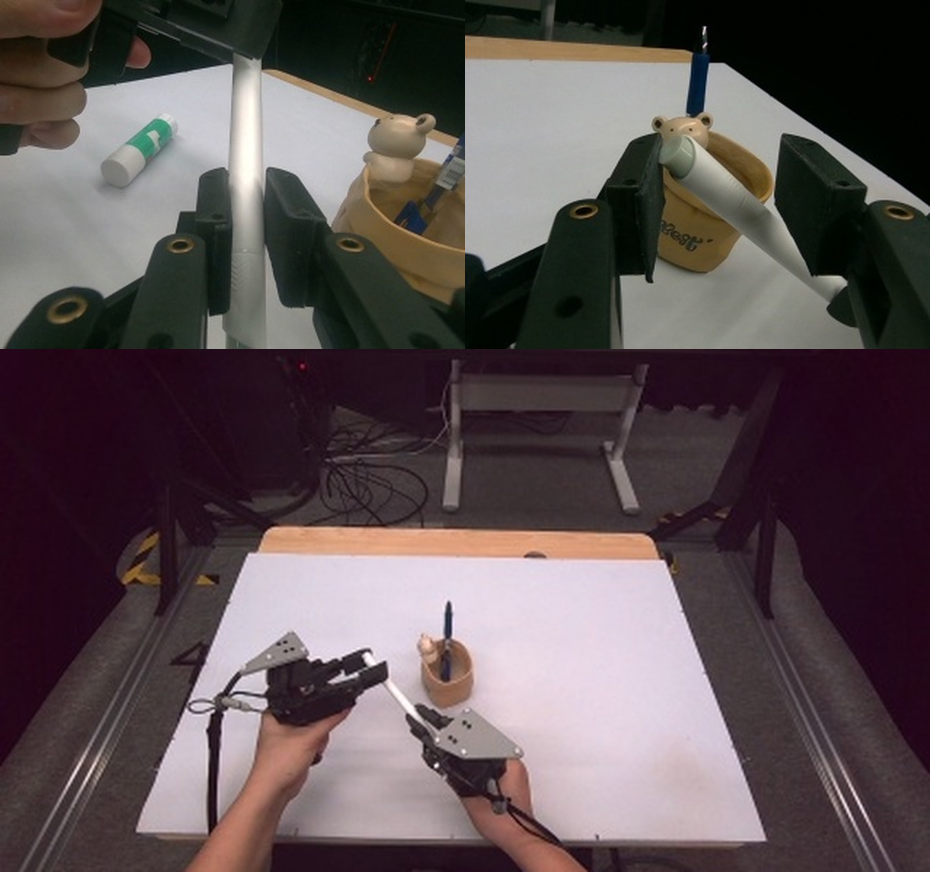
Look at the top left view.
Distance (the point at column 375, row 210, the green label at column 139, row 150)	18.3 cm
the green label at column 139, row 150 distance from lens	25.4 cm
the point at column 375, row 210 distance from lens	14.0 cm
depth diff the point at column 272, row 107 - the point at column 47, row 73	29.1 cm
